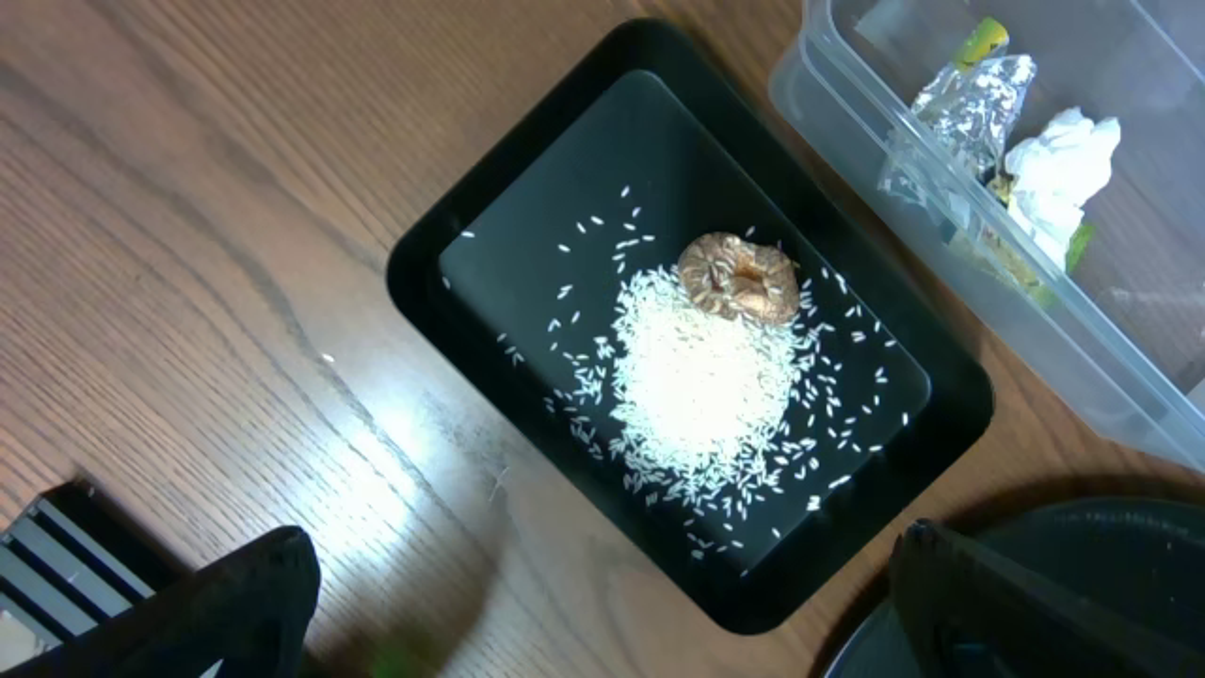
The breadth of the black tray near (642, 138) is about 19.7 cm.
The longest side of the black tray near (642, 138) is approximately 27.9 cm.
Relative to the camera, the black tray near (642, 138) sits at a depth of 32.2 cm.
